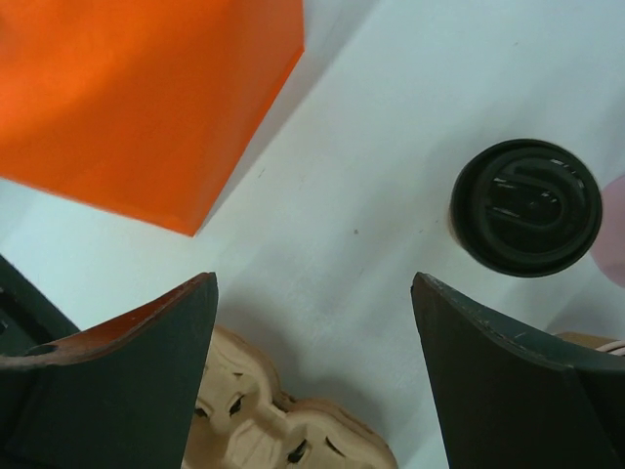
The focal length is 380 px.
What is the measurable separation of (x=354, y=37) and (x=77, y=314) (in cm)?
38.3

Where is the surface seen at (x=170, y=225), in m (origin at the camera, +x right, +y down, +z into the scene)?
(-0.126, -0.010, 0.328)

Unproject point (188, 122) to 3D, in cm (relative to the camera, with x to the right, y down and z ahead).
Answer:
(-8.8, -7.9, 26.2)

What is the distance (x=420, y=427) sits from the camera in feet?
1.077

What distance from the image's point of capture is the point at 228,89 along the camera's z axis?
0.906 ft

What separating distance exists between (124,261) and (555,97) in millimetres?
425

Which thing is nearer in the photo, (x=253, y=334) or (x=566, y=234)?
(x=566, y=234)

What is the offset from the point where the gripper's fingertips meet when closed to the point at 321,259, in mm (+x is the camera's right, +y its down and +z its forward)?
(6, 3, 199)

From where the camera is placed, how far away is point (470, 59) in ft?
1.109

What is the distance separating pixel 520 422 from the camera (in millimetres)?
71

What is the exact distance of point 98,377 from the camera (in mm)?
69

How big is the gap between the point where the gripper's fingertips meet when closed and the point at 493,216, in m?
0.137

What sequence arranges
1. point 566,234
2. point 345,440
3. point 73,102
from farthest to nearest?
1. point 345,440
2. point 566,234
3. point 73,102

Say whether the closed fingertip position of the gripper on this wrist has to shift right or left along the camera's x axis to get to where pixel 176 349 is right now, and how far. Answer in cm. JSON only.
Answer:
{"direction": "left", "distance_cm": 3.8}

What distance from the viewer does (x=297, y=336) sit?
1.142 ft

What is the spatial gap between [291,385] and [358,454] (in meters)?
0.099

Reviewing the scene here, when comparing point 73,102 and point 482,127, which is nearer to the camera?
point 73,102

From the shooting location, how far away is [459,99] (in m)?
0.338

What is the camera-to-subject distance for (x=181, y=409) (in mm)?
110

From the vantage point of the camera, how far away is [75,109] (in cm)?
19.0

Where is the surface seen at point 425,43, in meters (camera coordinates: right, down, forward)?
(0.098, -0.176, 0.344)

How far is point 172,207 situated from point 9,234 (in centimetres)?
22.5

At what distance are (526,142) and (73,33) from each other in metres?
0.253

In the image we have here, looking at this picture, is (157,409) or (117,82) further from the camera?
(117,82)

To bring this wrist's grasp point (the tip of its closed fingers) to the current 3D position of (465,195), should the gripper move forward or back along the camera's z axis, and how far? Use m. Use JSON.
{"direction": "forward", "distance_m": 0.092}

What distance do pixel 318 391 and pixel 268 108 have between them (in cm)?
26.5

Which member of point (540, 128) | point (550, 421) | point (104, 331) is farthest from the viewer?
point (540, 128)
